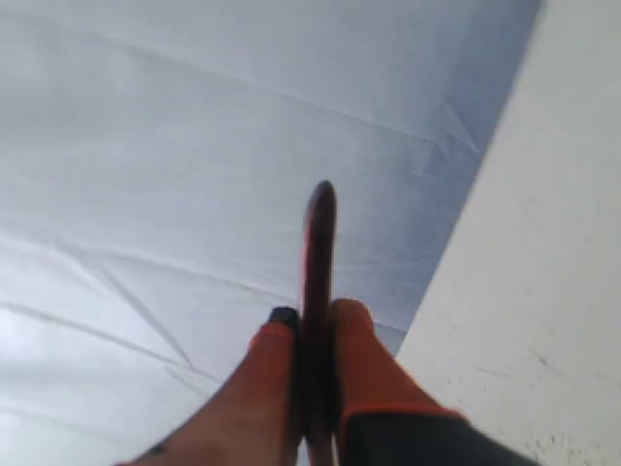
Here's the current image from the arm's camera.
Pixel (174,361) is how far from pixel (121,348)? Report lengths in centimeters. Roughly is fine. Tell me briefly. Looks like 7 cm.
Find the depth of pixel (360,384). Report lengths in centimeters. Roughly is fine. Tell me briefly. 8 cm.
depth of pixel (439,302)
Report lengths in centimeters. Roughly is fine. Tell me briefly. Depth: 46 cm.
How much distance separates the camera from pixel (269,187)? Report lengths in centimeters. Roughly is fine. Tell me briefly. 56 cm.
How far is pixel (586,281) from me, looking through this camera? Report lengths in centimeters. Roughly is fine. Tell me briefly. Estimated at 29 cm.
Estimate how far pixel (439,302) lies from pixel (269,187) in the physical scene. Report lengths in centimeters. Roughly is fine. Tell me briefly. Somewhere around 23 cm.
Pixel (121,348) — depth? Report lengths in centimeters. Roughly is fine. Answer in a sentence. It's 61 cm away.
